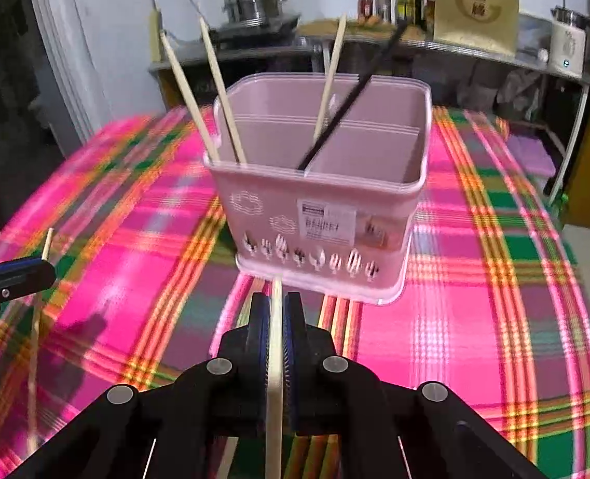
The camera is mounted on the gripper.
Camera-to-point at 400,211 range (inches)?
Answer: 7.0in
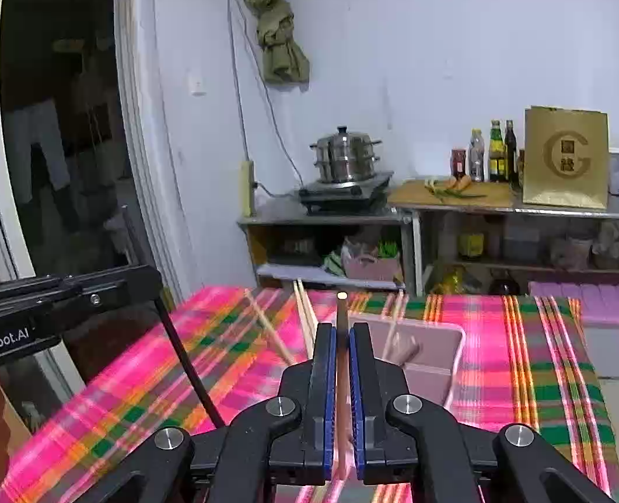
Camera-to-point at 341,220 range (inches)?
Answer: 49.9in
